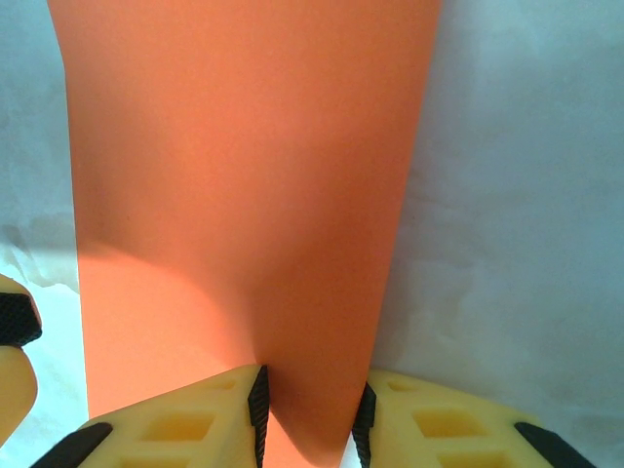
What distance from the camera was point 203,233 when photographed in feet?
0.30

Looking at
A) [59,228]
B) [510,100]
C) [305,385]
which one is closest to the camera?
[510,100]

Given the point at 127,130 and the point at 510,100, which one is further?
the point at 127,130

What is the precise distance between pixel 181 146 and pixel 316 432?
0.07 metres

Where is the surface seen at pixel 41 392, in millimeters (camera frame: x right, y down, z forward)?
(-109, 62, 152)

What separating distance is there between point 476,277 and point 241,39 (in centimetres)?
6.5

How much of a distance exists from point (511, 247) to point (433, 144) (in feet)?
0.08

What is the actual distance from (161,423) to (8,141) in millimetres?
103

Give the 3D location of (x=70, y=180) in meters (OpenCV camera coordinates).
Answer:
(-0.070, -0.017, 0.110)

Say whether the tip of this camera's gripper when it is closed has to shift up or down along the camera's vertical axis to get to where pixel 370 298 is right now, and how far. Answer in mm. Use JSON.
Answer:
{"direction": "up", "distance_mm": 23}

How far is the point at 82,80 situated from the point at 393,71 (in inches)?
3.12

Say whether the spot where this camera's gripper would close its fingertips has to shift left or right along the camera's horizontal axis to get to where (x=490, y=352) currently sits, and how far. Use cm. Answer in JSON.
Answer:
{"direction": "right", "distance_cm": 3.5}

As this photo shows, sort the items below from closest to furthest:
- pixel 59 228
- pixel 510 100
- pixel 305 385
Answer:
pixel 510 100 → pixel 305 385 → pixel 59 228

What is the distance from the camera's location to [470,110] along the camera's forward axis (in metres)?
0.07

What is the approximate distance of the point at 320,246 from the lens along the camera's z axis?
0.08 m

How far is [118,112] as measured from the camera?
0.306ft

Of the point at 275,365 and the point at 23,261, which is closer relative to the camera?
the point at 275,365

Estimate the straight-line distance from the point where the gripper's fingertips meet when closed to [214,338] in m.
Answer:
0.03

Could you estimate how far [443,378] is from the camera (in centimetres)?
8.2

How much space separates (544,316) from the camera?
0.07 meters

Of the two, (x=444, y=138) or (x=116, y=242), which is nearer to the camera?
(x=444, y=138)

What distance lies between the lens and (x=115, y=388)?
0.13 m

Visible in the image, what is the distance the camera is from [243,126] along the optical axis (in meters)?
0.08

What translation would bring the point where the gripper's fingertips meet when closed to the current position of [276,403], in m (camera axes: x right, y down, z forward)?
(-0.009, 0.005, 0.001)

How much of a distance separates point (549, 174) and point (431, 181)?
1.9 cm

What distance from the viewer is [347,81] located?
0.07 m

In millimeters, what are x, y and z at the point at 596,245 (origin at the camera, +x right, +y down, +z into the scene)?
(48, 1, 64)
